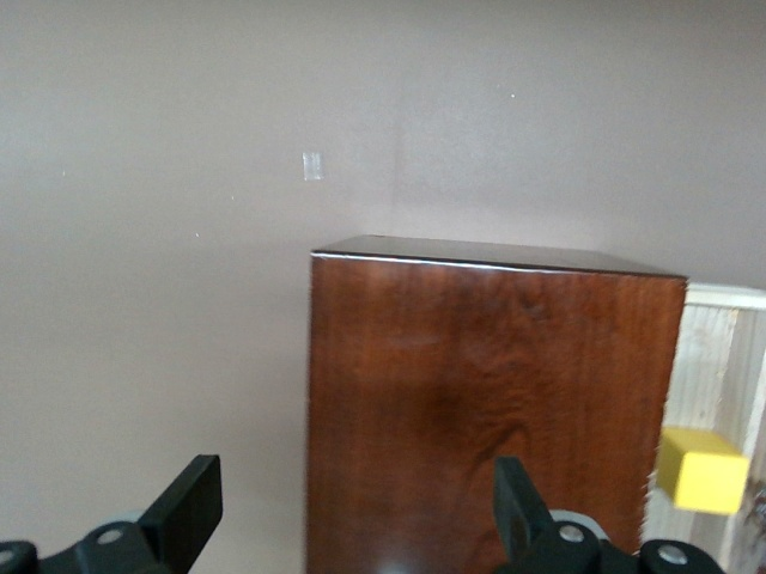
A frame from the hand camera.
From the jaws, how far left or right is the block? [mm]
Right: 260 mm.
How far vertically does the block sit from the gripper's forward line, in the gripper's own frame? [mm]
Down: 97 mm.
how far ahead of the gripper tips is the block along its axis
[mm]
194 mm.
